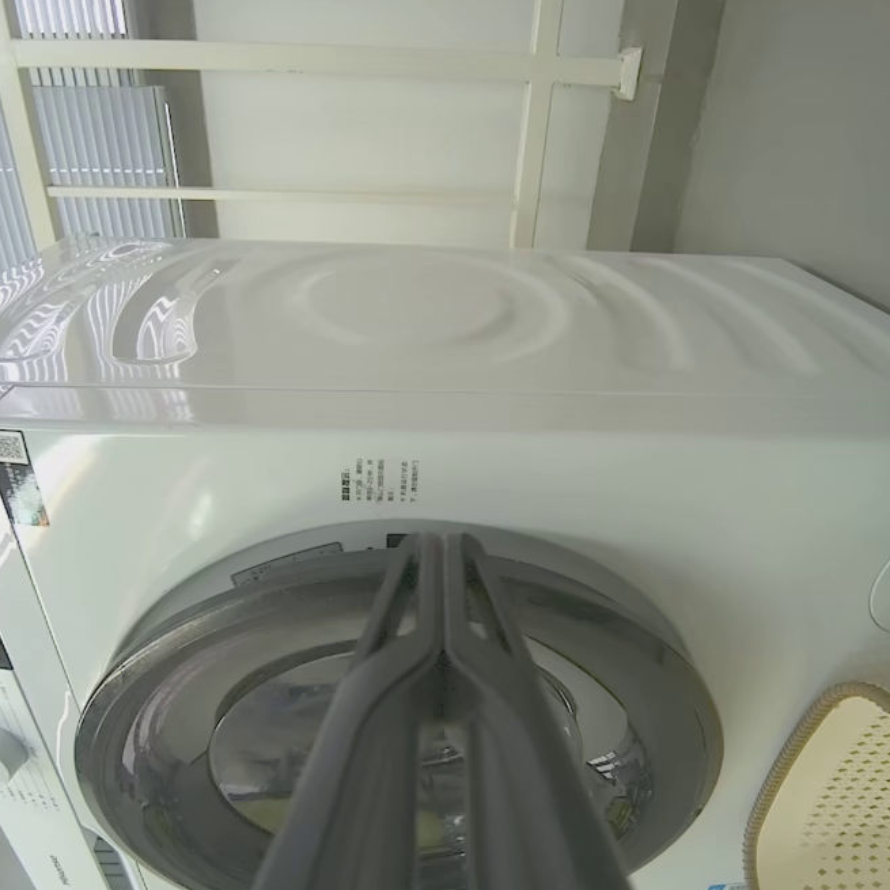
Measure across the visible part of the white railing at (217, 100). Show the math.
Physical size ≈ 78.9 cm
Edge pixels: (0, 100), (550, 100)
Size in pixels = 550 - 0 = 550 px
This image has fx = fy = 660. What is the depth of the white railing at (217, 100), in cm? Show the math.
Depth = focal length · physical size / size in pixels = 660 · 78.9 / 550 = 94.7 cm
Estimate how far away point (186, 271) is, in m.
0.57
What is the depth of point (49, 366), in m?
0.41
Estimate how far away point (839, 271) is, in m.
0.66
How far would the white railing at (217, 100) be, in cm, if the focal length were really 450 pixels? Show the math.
Depth = focal length · physical size / size in pixels = 450 · 78.9 / 550 = 64.6 cm
